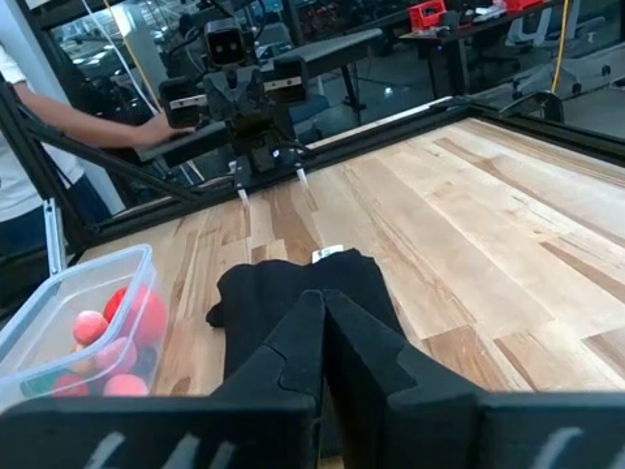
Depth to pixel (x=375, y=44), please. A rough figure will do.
It's roughly 1.38 meters from the lens.
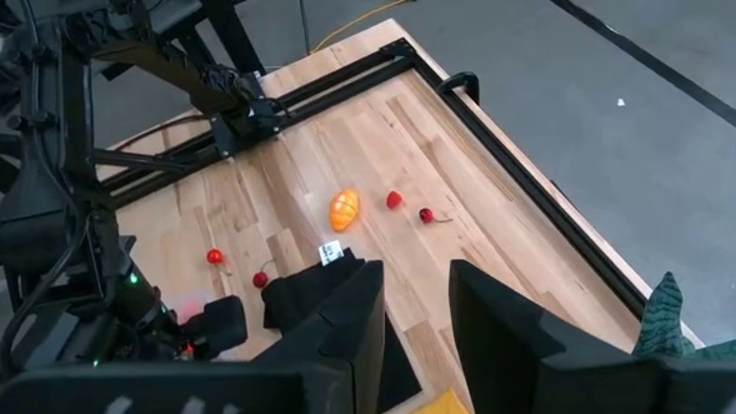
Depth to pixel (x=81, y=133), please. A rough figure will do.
It's roughly 0.35 meters from the lens.
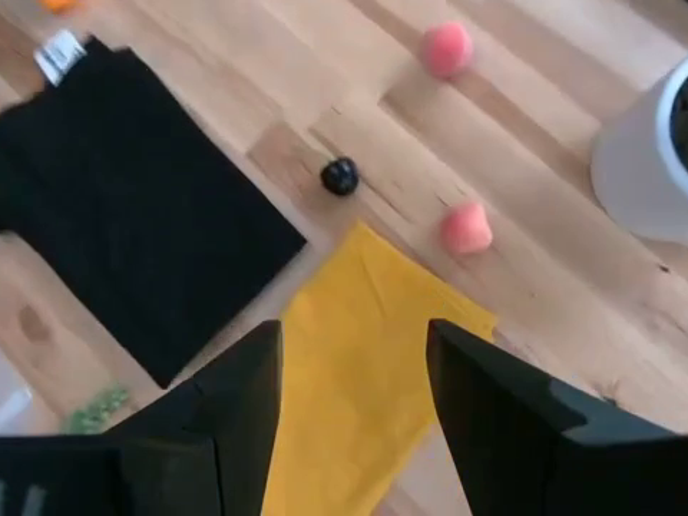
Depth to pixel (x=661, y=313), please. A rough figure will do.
It's roughly 0.30 meters from the lens.
